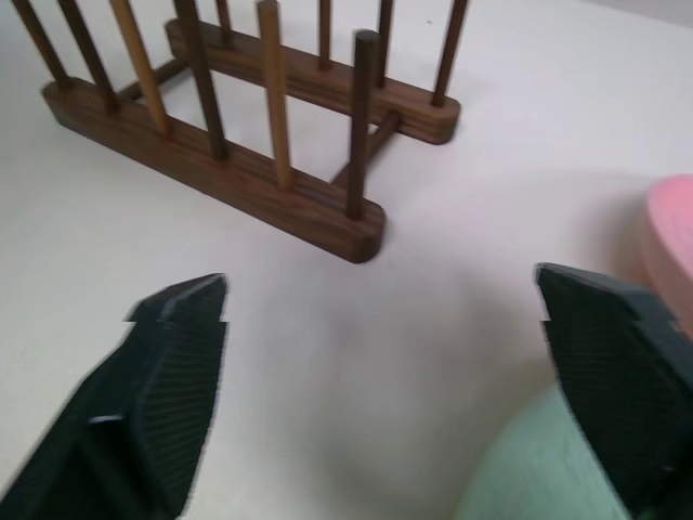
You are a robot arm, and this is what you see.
The surface at (270, 443) — depth?
=> 0.149 m
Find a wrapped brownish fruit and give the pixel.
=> I don't see any wrapped brownish fruit in this image.
How far away does the rack located at (217, 163) sit from the point where this was shot?
=> 0.211 m
Distance from camera: which is greater, the surface at (449, 111) or the surface at (342, 356)?
=> The surface at (449, 111)
